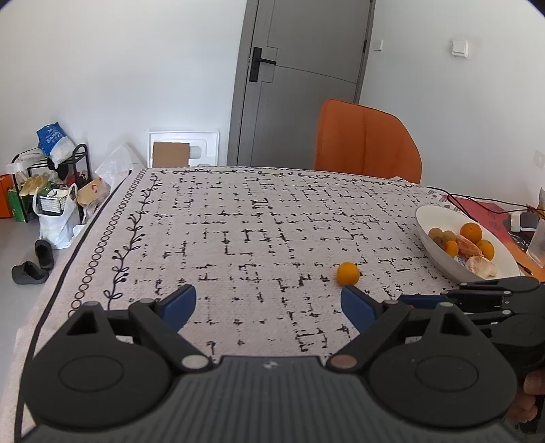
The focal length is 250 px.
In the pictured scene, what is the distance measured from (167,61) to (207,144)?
618 millimetres

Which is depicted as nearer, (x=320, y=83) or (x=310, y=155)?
(x=320, y=83)

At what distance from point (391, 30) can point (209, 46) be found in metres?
1.16

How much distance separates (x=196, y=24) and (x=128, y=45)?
17.23 inches

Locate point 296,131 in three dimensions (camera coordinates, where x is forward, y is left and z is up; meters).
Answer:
(1.632, -0.181, 0.651)

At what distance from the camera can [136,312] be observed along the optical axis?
7.8 cm

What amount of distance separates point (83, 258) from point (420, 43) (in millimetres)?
1621

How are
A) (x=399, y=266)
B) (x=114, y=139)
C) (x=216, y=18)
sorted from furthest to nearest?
(x=114, y=139), (x=216, y=18), (x=399, y=266)

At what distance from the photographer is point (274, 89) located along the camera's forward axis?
4.754ft

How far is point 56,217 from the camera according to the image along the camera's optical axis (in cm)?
107.3

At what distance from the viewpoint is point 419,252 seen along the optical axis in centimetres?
30.5

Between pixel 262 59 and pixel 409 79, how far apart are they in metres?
0.89

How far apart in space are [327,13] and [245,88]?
797 millimetres

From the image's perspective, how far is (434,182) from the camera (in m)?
1.03

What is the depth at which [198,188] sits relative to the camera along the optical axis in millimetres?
371

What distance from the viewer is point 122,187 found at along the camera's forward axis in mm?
343

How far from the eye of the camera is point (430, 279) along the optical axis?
25.8cm

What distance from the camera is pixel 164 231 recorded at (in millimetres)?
269

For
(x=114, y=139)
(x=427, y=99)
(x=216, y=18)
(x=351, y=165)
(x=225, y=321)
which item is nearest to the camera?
(x=225, y=321)

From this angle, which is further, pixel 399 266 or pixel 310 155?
pixel 310 155

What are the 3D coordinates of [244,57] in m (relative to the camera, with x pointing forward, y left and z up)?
(1.291, 0.157, 1.039)

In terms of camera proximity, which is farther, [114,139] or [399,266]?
[114,139]

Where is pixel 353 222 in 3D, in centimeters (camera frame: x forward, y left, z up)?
(34.2, -11.6, 0.7)
